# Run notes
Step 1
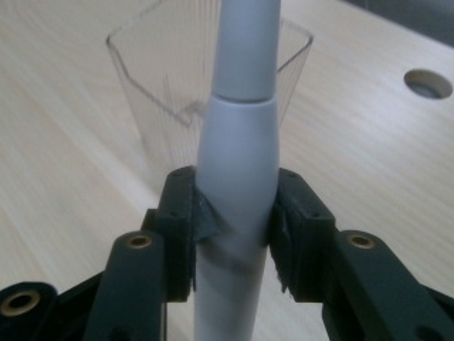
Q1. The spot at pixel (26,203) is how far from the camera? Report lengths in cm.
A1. 24.6

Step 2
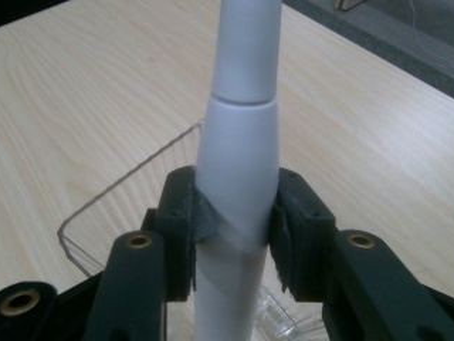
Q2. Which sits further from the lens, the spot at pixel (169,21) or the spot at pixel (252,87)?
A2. spot at pixel (169,21)

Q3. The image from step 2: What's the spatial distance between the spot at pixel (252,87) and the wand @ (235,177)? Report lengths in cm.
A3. 2.3

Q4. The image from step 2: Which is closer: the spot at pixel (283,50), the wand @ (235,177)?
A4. wand @ (235,177)

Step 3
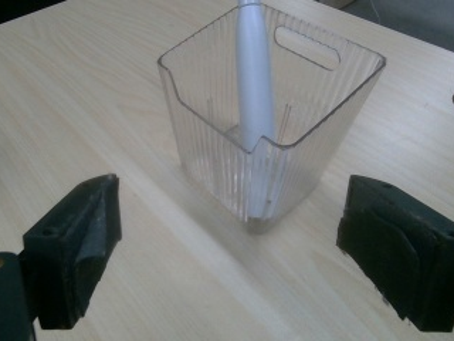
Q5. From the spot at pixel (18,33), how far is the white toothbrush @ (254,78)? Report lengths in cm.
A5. 40.0

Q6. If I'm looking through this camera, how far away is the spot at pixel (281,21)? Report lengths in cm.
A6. 21.8

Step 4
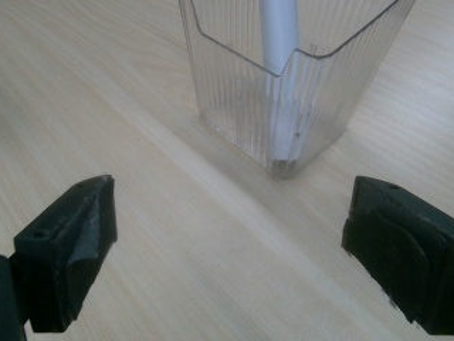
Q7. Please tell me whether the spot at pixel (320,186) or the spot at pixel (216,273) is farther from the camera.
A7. spot at pixel (320,186)

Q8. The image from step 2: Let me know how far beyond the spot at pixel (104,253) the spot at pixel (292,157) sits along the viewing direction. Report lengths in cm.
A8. 5.7

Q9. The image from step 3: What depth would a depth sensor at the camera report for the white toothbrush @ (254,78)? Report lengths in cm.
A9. 21.2

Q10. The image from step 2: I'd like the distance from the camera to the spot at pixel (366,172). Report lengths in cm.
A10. 28.0

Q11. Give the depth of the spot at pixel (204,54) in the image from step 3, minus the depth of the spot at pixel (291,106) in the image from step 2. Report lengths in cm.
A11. -9.6

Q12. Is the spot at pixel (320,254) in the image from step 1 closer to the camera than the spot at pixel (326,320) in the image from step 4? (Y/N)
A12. Y.

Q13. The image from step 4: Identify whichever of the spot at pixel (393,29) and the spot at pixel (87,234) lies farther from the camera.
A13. spot at pixel (393,29)

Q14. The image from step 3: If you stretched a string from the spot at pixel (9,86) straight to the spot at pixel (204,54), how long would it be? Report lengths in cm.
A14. 26.9

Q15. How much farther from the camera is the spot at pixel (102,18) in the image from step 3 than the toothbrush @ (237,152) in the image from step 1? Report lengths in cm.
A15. 36.2

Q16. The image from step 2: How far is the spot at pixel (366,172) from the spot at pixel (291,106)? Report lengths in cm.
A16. 9.7

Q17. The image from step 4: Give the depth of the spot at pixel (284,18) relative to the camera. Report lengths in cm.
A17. 19.9

